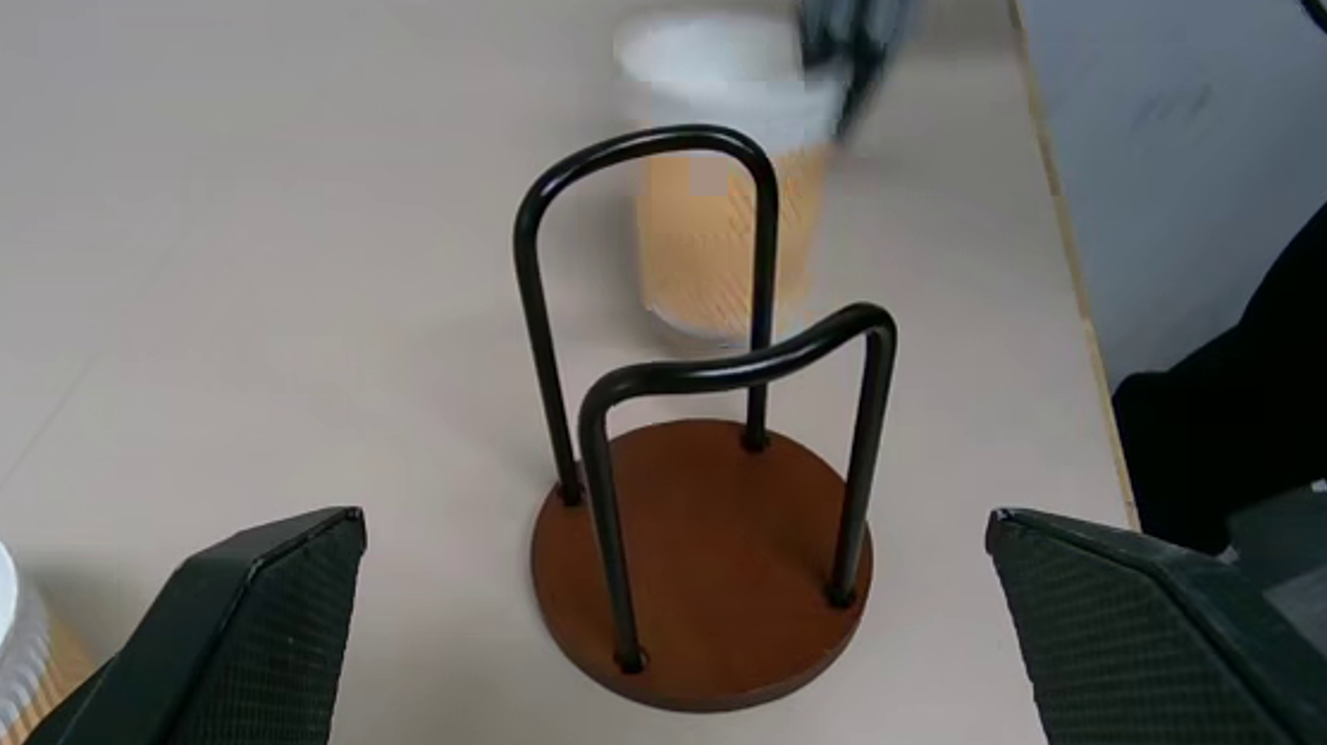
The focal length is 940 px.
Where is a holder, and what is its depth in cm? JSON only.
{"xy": [731, 509], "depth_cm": 29.3}
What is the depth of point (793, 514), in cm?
29.0
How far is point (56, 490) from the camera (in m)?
0.34
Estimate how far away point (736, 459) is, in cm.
30.6
